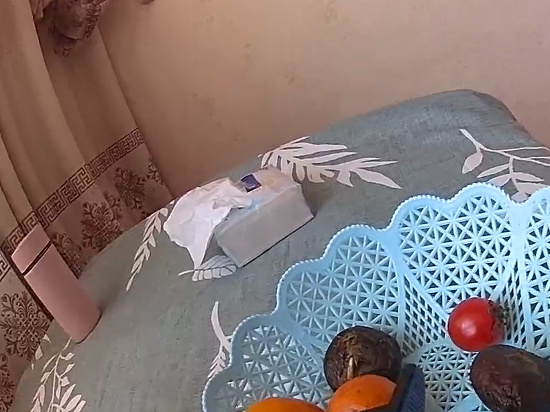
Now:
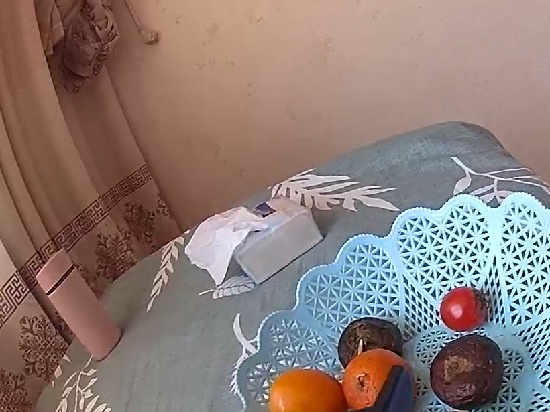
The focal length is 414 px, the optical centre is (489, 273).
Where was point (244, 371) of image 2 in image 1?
[214, 390]
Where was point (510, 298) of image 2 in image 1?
[534, 314]
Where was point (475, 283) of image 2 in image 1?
[490, 292]
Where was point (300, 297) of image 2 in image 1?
[281, 298]
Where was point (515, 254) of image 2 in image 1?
[542, 262]
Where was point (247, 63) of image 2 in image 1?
[246, 23]
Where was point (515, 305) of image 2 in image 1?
[539, 323]
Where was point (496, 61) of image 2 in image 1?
[508, 30]
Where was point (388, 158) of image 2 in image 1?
[390, 127]
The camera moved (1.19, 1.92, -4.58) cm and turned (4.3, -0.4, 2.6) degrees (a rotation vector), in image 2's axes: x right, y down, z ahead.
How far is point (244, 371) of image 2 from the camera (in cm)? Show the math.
In image 1: (214, 390)
Lens distortion: too large to triangulate
Depth ~ 20.7 cm
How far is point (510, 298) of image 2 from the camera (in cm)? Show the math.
In image 1: (534, 314)
Lens distortion: small
Without the rotation = (534, 314) rotated by (-4.3, 0.4, -2.6) degrees = (540, 344)
Parallax in y = 344 - 298 = 46 px
Pixels from centre = 344 - 273 = 71 px
Depth = (focal length * move down - pixels from centre * move ahead) / parallax = (414 * 1.92 - 71 * (-4.58)) / 46 = (794.88 - (-325.18)) / 46 = 1120.06 / 46 = 24.3 cm
